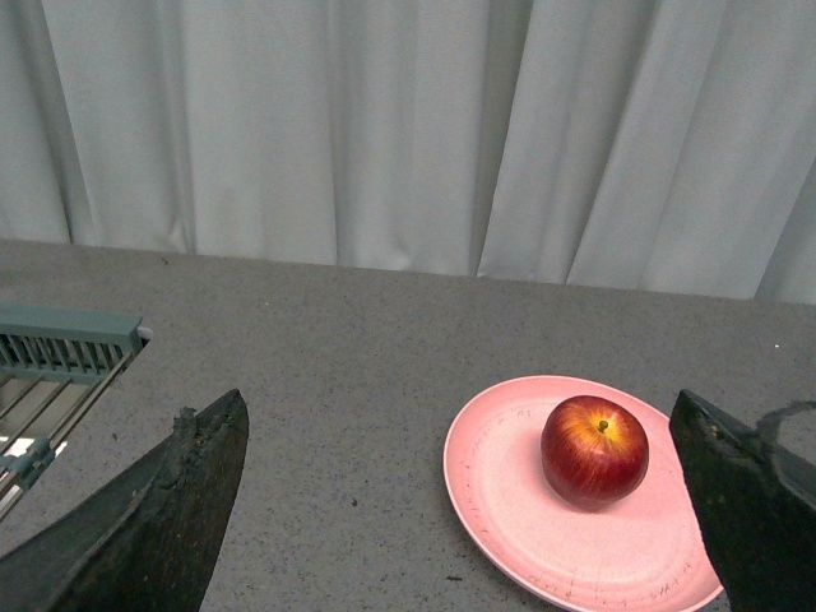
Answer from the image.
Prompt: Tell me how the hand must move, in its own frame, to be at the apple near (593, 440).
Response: Right by 5.0 inches, down by 8.0 inches, forward by 7.8 inches.

